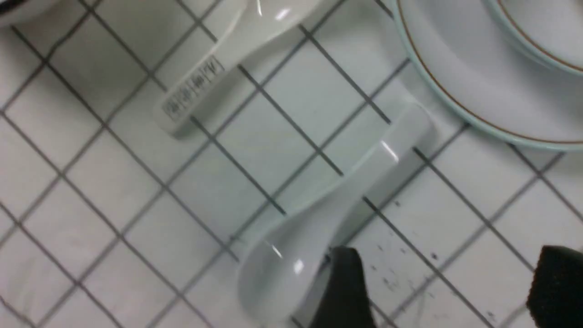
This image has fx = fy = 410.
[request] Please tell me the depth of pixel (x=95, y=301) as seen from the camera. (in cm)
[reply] 24.8
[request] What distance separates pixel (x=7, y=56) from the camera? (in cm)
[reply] 23.7
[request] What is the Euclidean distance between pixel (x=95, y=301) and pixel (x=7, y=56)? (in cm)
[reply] 15.1
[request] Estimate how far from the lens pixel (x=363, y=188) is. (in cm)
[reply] 22.5
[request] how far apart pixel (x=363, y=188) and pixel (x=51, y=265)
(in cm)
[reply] 18.9
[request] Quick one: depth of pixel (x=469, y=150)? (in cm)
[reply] 23.6
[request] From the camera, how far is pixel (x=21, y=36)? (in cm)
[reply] 23.6
